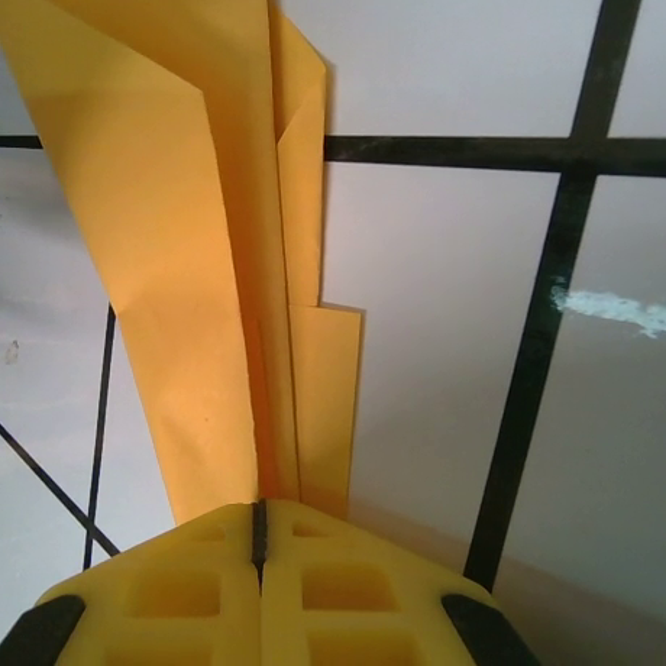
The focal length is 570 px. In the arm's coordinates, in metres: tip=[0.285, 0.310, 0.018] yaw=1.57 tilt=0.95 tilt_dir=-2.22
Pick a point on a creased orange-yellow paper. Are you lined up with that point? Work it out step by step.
Creased orange-yellow paper: pixel (141, 68)
Going straight down, the gripper lands at: (292, 526)
Error right in the image ≈ -0.011 m
Error up in the image ≈ 0.078 m
Image right, in the arm's axes = (cos(yaw), sin(yaw)) = (cos(1.57), sin(1.57)) = (0.001, 1.000)
Image up, in the arm's axes = (-sin(yaw), cos(yaw)) = (-1.000, 0.001)
Move = error right · image right + error up · image up = -0.011 · (0.001, 1.000) + 0.078 · (-1.000, 0.001) = (-0.078, -0.011) m
New position = tip + move = (0.285, 0.310) + (-0.078, -0.011) = (0.207, 0.299) m
Distance to move = √((-0.078)² + (-0.011)²) = 0.079 m
Lined up (within 0.02 m)? 0.079 ≥ 0.02, so no
